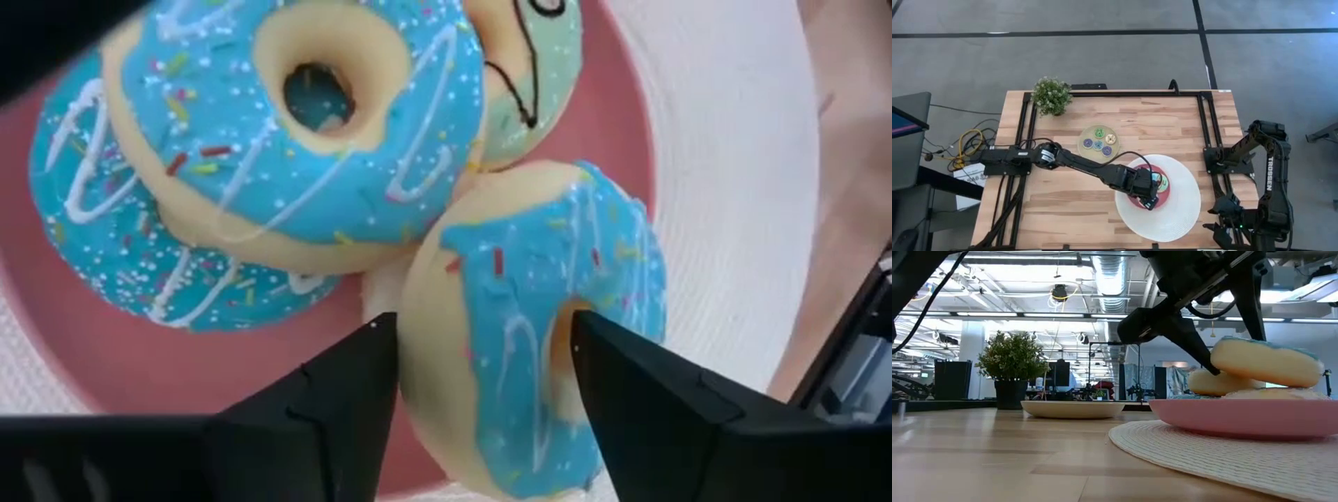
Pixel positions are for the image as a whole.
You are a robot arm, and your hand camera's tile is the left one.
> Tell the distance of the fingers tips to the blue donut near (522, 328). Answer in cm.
1.7 cm
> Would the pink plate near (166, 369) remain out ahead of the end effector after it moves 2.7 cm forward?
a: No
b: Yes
a
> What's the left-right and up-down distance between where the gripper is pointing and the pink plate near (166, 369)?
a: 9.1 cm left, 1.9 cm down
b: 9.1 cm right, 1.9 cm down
a
